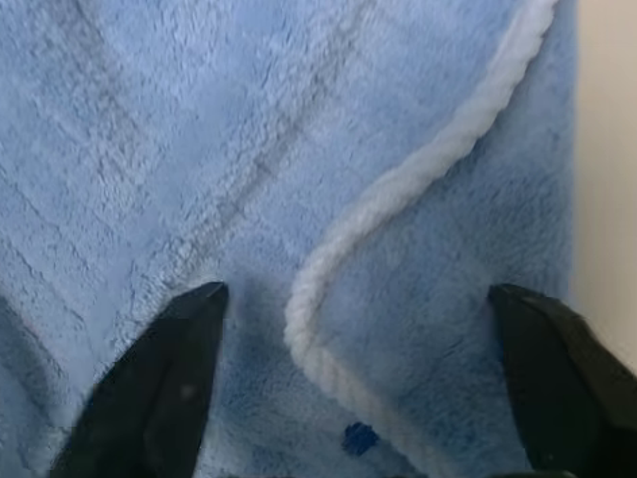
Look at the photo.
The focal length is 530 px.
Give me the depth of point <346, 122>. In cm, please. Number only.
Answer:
14.0
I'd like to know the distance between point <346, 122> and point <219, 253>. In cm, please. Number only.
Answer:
4.8
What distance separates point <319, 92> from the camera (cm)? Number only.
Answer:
14.4
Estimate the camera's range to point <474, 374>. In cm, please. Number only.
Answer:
13.9
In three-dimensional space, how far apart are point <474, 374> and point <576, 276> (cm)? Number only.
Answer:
4.5
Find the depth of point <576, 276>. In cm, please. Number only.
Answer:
15.5
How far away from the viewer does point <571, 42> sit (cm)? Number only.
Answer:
15.0
